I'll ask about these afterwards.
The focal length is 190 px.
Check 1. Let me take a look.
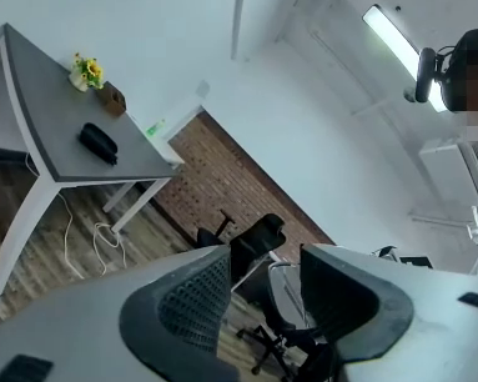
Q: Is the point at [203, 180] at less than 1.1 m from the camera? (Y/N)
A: N
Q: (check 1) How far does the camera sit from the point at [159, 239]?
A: It's about 2.06 m away.
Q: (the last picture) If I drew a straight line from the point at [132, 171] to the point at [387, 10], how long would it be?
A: Approximately 2.60 m.
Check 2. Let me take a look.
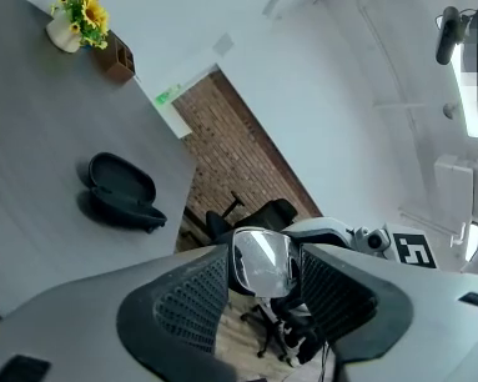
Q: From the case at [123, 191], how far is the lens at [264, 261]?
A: roughly 0.31 m
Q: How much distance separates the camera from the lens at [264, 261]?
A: I'd say 0.14 m.
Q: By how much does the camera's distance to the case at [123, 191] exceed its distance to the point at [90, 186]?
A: Estimated 0.06 m.
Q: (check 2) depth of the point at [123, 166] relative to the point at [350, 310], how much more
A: Just about 0.29 m.
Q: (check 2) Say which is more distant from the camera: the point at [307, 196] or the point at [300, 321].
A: Probably the point at [307, 196].
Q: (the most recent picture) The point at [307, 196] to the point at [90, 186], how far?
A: Estimated: 2.60 m.
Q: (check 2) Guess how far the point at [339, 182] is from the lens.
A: I'd estimate 2.43 m.
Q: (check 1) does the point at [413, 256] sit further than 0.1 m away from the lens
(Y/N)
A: Y
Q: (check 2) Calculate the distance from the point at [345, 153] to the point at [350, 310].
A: Approximately 2.67 m.
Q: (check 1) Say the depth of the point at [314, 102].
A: I'd estimate 2.33 m.
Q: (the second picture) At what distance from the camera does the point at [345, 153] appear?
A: The point at [345, 153] sits about 2.27 m away.
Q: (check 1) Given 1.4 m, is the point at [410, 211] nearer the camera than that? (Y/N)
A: N
